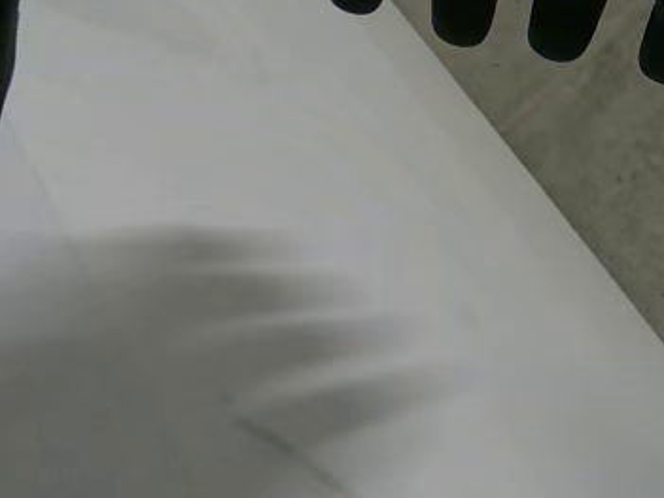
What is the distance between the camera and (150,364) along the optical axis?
18.7 cm

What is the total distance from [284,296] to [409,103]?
313mm

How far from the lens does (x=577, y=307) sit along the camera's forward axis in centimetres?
49.8

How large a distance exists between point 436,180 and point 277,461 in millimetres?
287

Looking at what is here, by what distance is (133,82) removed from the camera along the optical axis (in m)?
0.278

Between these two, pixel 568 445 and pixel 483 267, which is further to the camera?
pixel 483 267

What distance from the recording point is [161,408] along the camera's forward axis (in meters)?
0.180

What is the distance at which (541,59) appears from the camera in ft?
2.254

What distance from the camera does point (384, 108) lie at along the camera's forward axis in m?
0.481

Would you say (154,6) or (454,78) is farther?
(454,78)

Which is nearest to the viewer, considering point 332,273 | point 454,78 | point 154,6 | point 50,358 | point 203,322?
point 50,358

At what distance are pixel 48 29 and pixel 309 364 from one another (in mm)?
149

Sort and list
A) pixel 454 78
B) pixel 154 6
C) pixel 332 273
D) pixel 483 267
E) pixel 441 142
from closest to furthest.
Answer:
1. pixel 332 273
2. pixel 154 6
3. pixel 483 267
4. pixel 441 142
5. pixel 454 78

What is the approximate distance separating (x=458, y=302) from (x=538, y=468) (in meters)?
0.087

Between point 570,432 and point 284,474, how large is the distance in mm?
193

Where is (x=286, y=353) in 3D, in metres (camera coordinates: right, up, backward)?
(-0.014, -0.032, -0.228)

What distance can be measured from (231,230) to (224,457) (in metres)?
0.094

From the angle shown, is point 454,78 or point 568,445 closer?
point 568,445

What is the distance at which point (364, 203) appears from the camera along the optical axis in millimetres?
349

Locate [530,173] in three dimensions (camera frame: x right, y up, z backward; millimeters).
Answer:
(182, 68, -691)

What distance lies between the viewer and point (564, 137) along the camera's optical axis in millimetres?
673

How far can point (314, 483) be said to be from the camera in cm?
19.8

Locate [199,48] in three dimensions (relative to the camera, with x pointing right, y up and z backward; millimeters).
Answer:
(-59, 89, -338)
